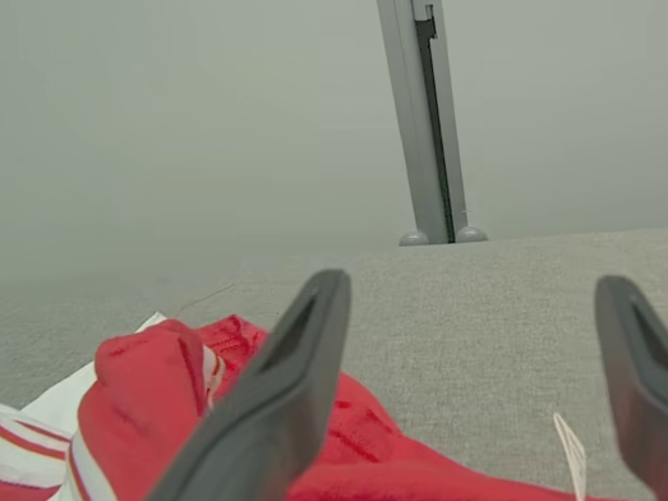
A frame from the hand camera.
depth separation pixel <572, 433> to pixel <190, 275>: 25.1 cm.
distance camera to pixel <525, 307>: 34.0 cm.
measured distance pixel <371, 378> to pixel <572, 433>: 10.4 cm.
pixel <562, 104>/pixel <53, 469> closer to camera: Pixel <53, 469>.
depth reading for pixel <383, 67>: 66.8 cm.
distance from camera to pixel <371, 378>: 31.2 cm.
